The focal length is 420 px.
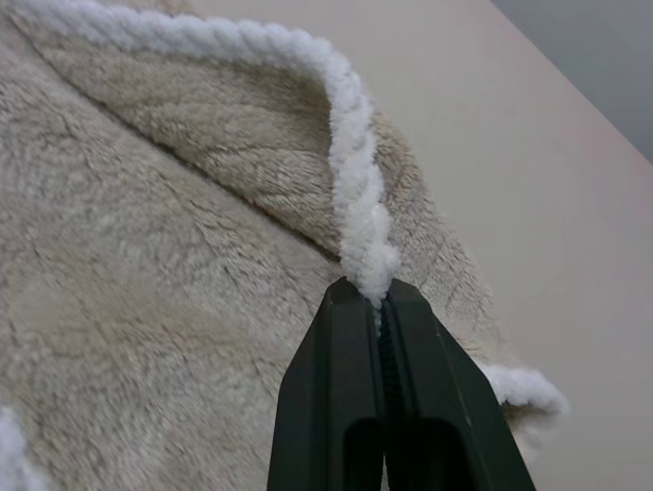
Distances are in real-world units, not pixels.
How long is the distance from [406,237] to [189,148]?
0.186ft

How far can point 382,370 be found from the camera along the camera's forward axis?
7.2 cm

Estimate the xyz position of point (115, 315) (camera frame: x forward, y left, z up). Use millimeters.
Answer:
(87, 45, -15)

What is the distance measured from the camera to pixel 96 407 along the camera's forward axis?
0.081m

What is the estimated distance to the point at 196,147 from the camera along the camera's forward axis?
0.309 feet

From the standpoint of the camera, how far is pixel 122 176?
0.292 feet

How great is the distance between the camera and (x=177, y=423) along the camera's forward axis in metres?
0.086

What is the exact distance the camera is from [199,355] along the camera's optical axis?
89 millimetres

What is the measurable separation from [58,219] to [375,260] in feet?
0.227

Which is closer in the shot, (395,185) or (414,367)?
(414,367)

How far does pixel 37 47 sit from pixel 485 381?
0.116m

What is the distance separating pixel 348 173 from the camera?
0.289ft

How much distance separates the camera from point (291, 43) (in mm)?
94

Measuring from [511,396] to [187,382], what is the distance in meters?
0.072

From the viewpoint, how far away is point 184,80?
0.096 meters

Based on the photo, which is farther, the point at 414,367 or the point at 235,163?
the point at 235,163

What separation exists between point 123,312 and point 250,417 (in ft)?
0.115

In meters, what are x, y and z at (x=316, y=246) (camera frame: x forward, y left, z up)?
(0.099, 0.002, 0.000)

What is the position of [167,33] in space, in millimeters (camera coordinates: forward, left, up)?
(95, 37, 49)

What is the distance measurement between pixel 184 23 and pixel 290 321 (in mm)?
73
